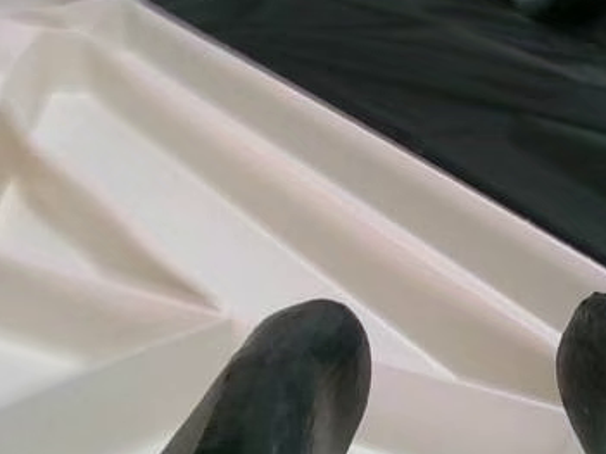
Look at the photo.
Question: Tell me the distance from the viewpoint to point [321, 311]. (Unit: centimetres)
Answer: 9.2 centimetres from the camera.

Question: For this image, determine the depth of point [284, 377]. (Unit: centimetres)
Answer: Roughly 7.5 centimetres.

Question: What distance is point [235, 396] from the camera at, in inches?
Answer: Point [235, 396] sits about 2.8 inches away.

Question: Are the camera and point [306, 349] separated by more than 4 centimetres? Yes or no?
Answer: yes

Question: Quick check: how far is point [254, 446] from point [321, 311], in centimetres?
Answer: Roughly 3.0 centimetres.

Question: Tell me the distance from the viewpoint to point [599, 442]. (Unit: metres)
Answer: 0.082 metres from the camera.

